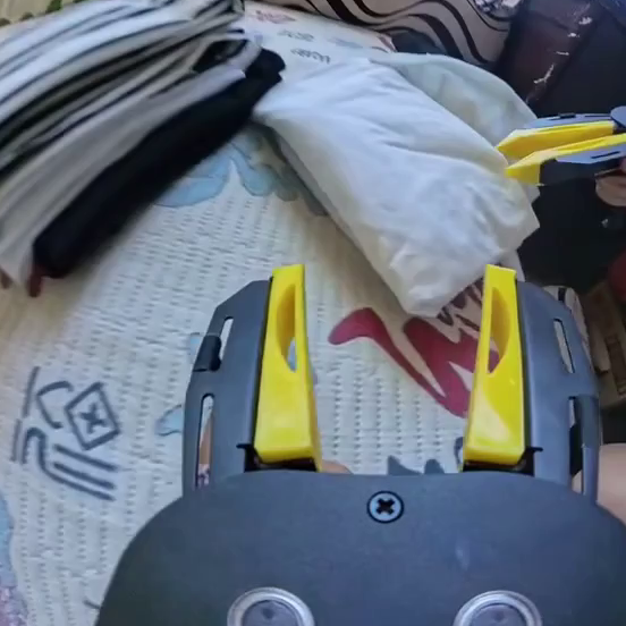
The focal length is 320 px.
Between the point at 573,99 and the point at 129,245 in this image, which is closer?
the point at 129,245

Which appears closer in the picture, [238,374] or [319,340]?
[238,374]

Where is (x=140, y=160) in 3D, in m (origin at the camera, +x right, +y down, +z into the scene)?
(-0.136, -0.105, 0.209)

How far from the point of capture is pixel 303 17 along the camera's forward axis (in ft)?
1.851

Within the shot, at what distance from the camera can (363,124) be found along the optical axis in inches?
8.99

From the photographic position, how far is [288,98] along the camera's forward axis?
0.840ft

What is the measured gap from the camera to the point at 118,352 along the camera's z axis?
173 mm

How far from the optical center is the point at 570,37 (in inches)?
12.35

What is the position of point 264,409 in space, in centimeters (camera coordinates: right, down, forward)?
(-1.2, 2.3, 7.6)

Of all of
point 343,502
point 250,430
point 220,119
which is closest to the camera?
point 343,502

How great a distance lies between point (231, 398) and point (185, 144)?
23.8 centimetres

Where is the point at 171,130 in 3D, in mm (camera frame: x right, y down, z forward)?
(-122, -137, 222)

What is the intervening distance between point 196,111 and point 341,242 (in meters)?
0.171

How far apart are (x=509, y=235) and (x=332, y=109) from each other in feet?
0.608

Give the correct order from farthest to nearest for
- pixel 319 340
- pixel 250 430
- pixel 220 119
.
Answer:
1. pixel 220 119
2. pixel 319 340
3. pixel 250 430

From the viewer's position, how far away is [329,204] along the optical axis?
0.243 m

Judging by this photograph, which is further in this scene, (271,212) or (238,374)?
(271,212)

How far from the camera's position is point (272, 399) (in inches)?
3.05

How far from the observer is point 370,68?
0.257 meters

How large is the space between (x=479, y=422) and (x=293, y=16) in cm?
87.8

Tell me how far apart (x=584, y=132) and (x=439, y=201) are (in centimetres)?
13.4

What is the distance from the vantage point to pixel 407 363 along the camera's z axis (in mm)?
204

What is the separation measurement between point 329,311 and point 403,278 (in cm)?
5.4
